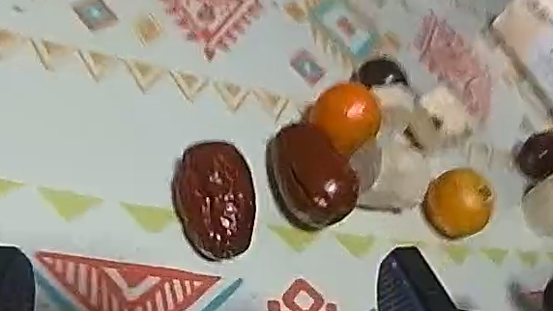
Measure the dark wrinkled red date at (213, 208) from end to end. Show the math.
Real size ≈ 4.3 cm
Edges: (213, 141), (213, 259)
Apparent size = 259 − 141 = 118 px
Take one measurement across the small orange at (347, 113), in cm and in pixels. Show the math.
Real size ≈ 2.9 cm
Edges: (324, 91), (372, 137)
Apparent size = √((372 − 324)² + (137 − 91)²) = 66 px
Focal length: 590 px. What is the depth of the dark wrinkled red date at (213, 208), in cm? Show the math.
Distance = focal length × real size ÷ apparent size = 590 × 4.3 ÷ 118 = 21.5 cm
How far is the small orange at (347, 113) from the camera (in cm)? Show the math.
Distance = focal length × real size ÷ apparent size = 590 × 2.9 ÷ 66 = 25.9 cm
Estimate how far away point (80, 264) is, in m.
0.192
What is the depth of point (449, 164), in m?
0.306
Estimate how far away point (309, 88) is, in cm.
29.7
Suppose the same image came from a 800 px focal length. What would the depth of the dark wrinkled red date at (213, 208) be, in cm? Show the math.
Distance = focal length × real size ÷ apparent size = 800 × 4.3 ÷ 118 = 29.2 cm
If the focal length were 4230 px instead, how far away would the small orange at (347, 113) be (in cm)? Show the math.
Distance = focal length × real size ÷ apparent size = 4230 × 2.9 ÷ 66 = 185.9 cm
